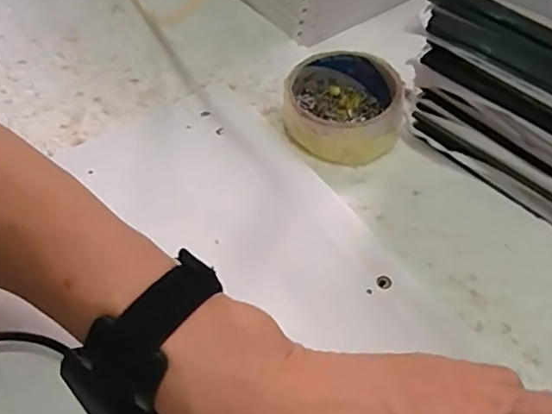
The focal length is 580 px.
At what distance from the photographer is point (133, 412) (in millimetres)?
253

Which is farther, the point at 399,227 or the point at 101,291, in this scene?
the point at 399,227

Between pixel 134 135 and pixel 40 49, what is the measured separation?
0.580 feet

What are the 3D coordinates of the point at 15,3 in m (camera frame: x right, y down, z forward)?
(-0.260, -0.203, 0.566)

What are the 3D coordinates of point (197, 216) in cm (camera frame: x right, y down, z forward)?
(-5.1, 0.6, 37.7)

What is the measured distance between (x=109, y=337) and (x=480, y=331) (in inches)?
8.56

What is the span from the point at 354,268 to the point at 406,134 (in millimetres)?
141

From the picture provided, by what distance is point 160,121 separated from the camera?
439 millimetres

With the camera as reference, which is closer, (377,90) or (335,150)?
(335,150)

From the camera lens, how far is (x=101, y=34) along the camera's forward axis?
0.541m

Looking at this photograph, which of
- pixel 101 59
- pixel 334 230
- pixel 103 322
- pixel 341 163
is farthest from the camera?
pixel 101 59

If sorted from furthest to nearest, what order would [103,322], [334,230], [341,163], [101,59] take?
[101,59], [341,163], [334,230], [103,322]

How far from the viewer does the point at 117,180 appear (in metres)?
0.402

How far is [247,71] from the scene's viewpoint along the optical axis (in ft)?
1.633

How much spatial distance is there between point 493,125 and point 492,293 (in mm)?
113

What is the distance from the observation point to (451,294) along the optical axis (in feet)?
1.179

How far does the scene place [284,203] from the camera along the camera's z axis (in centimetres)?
39.5

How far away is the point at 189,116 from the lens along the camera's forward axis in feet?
1.447

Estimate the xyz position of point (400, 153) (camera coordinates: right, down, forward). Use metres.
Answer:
(0.093, -0.040, 0.442)

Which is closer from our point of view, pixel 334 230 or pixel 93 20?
pixel 334 230

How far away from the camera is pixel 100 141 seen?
0.429 m

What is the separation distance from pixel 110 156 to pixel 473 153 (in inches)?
10.14
